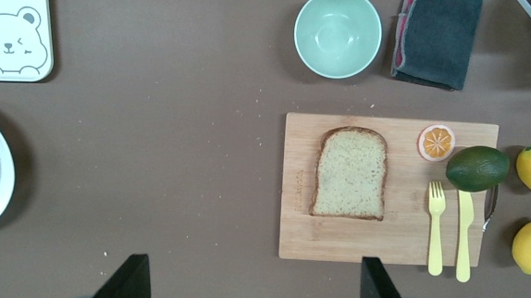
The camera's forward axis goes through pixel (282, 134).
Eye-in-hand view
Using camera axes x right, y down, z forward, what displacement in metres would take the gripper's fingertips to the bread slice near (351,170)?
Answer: (0.114, -0.006, 0.375)
